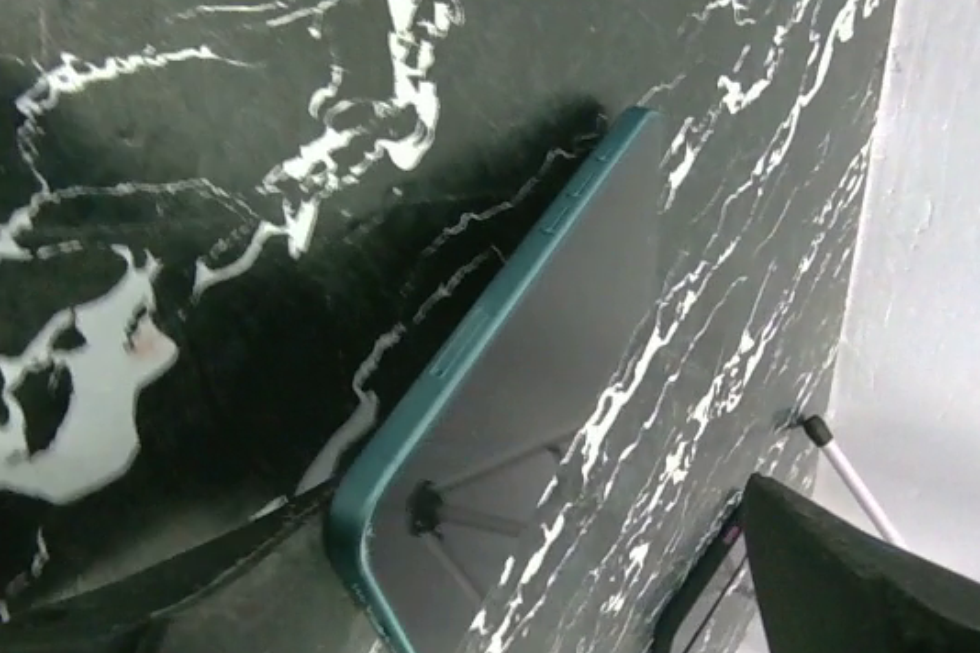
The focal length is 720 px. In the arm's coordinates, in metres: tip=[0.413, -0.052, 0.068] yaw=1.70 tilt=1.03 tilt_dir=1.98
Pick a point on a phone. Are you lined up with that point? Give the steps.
Phone: at (437, 499)
Where the gripper would land if lowered straight down: (470, 452)
Gap right in the image ≈ -0.013 m
Gap up in the image ≈ -0.003 m
Image right, in the arm's axes = (cos(yaw), sin(yaw)) = (cos(1.70), sin(1.70)) = (-0.129, 0.992)
Image up, in the arm's axes = (-sin(yaw), cos(yaw)) = (-0.992, -0.129)
Move = gap right · image right + gap up · image up = -0.013 · (-0.129, 0.992) + (-0.003) · (-0.992, -0.129) = (0.005, -0.013) m
Goal = tip + move = (0.413, -0.052) + (0.005, -0.013) = (0.418, -0.065) m
Length of the move = √(0.005² + (-0.013)²) = 0.014 m
Lined up (within 0.02 m)? 0.014 < 0.02, so yes
